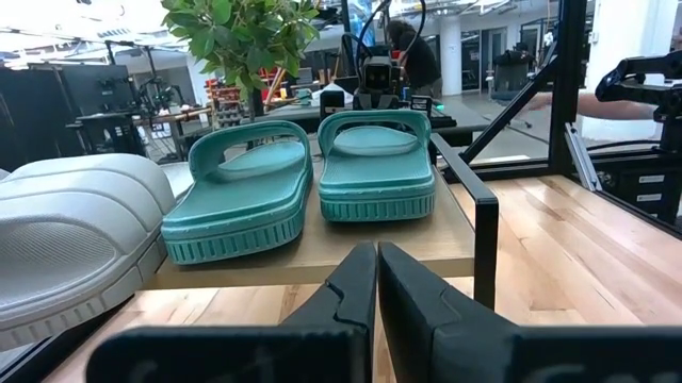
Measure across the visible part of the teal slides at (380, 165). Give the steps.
Real span: about 8.6 cm
Endpoints: (323, 167), (432, 164)
Apparent span = sqrt((432 - 323)^2 + (167 - 164)^2) = 109 px
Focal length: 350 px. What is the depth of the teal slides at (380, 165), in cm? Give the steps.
Distance from the camera = focal length * real span / apparent span = 350 * 8.6 / 109 = 27.6 cm
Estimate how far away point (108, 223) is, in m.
0.18
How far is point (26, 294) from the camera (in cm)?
16.8
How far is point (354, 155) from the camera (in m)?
0.32
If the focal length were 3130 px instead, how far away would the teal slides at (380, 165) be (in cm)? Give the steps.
Distance from the camera = focal length * real span / apparent span = 3130 * 8.6 / 109 = 247.0 cm
